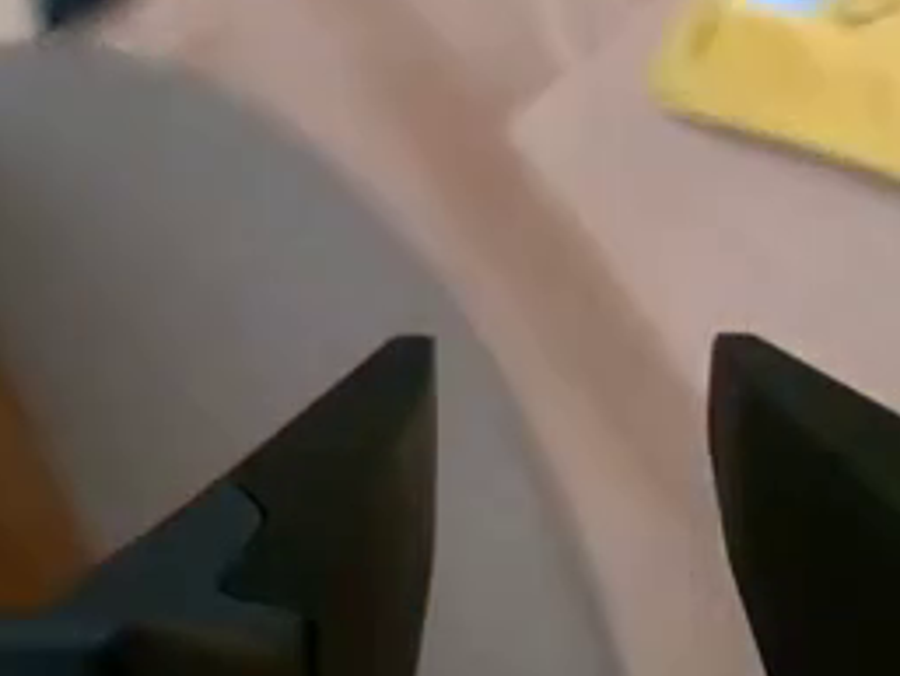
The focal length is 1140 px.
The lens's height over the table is fifteen centimetres.
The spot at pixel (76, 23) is zero centimetres above the table.
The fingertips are five centimetres off the table.
